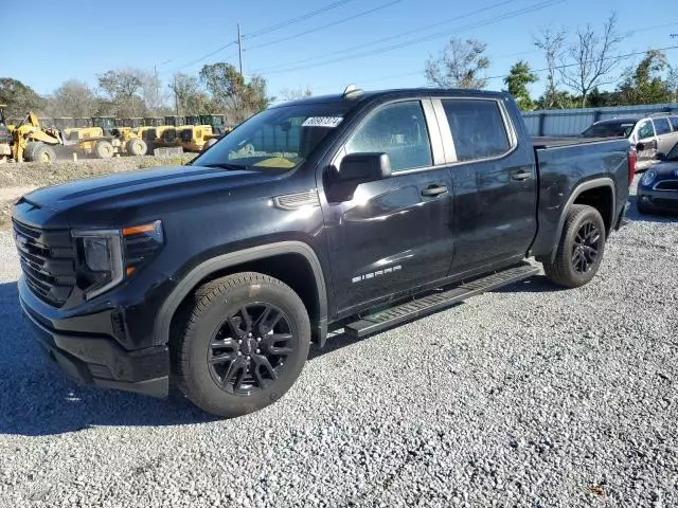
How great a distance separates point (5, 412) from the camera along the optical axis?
3303mm

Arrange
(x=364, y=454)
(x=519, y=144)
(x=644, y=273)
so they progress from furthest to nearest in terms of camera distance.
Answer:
(x=644, y=273) > (x=519, y=144) > (x=364, y=454)

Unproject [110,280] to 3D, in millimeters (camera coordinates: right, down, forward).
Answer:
(-1170, 139, 2709)

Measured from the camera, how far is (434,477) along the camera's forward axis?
101 inches

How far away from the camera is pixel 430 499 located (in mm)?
2420

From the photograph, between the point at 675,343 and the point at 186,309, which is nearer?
the point at 186,309

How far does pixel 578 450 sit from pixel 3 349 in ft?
13.9

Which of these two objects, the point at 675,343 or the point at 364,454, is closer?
the point at 364,454

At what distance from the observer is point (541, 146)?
484cm

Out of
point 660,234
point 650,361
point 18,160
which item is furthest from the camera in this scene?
point 18,160

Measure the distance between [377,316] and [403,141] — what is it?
127 centimetres

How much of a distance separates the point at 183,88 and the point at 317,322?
7206cm

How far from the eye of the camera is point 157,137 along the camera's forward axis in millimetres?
30797

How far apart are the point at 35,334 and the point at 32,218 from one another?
0.70 m

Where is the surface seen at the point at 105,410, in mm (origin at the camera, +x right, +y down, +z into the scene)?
(-1475, 987, 3336)

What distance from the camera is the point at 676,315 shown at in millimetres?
4543

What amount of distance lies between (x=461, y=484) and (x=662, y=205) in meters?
8.37

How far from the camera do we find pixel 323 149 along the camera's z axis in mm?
3400

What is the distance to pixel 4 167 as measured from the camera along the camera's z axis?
17781mm

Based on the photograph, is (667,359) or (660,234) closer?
(667,359)

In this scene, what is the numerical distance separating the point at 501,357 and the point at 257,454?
6.47 ft

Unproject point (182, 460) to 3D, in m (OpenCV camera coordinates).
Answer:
(-0.82, 1.09, 2.77)

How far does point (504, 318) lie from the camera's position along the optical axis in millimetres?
4664
